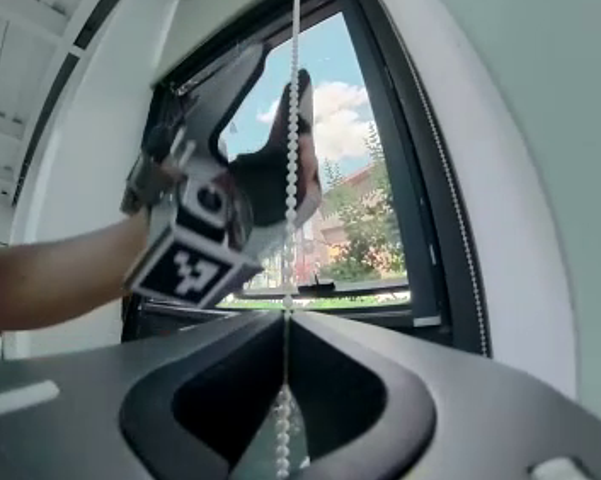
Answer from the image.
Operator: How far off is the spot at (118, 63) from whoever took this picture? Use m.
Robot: 0.588
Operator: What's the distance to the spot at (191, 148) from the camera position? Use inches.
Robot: 6.4
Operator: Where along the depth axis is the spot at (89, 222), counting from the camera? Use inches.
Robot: 21.0
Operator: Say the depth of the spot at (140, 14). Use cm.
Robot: 63.9
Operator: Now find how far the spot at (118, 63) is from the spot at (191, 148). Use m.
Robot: 0.819
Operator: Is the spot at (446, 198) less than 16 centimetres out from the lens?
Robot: No
